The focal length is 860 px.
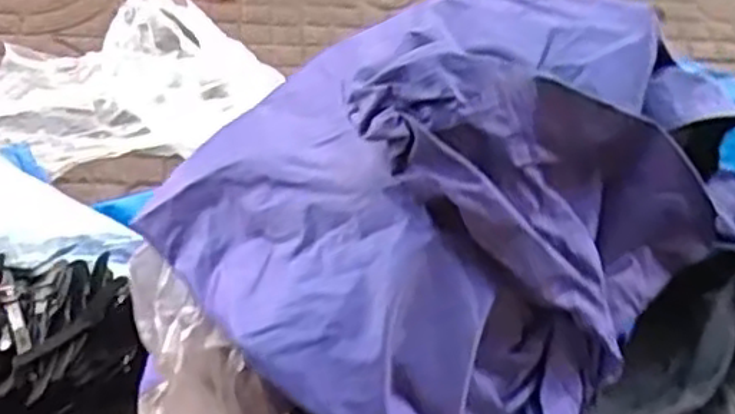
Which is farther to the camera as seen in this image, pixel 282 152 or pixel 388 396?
pixel 282 152

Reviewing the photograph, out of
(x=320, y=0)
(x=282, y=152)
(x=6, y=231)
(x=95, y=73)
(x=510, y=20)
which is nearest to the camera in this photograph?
(x=282, y=152)

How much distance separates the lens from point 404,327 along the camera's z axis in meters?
0.465

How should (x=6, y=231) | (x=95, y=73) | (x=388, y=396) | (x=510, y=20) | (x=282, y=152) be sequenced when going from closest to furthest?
(x=388, y=396) → (x=282, y=152) → (x=510, y=20) → (x=6, y=231) → (x=95, y=73)

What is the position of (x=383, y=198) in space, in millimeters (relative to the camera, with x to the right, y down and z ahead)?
(8, -5, 484)

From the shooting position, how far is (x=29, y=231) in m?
0.830

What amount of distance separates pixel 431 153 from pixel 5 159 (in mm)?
605

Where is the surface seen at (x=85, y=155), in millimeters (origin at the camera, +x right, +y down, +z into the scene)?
(-328, -60, 979)

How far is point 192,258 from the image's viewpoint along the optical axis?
528 millimetres

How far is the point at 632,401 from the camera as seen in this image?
56.7 centimetres

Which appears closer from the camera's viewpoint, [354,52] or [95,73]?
[354,52]

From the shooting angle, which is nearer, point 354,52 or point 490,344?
point 490,344

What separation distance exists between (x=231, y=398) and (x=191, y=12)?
28.71 inches

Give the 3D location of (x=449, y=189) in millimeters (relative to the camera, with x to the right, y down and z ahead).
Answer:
(42, -9, 461)

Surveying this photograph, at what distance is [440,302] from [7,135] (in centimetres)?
71.0

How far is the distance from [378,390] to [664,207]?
0.219 m

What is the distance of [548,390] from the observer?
51.1 centimetres

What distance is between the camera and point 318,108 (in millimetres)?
551

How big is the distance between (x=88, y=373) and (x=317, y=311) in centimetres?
33.2

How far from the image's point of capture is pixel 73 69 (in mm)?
1066

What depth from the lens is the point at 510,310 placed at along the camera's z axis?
19.84 inches

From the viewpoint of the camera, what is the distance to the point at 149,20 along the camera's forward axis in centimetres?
110.5

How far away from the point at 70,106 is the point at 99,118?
0.143 ft
